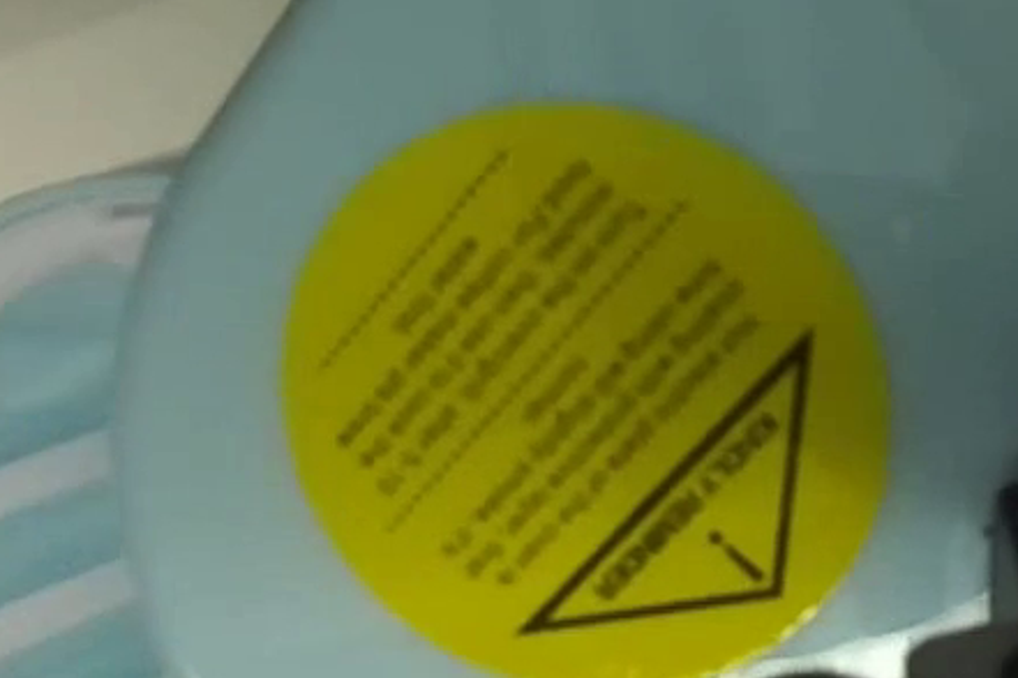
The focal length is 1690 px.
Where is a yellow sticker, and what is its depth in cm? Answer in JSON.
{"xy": [585, 374], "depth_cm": 17.5}
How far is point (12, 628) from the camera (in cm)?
22.9
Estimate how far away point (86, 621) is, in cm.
23.5
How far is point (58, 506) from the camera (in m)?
0.231
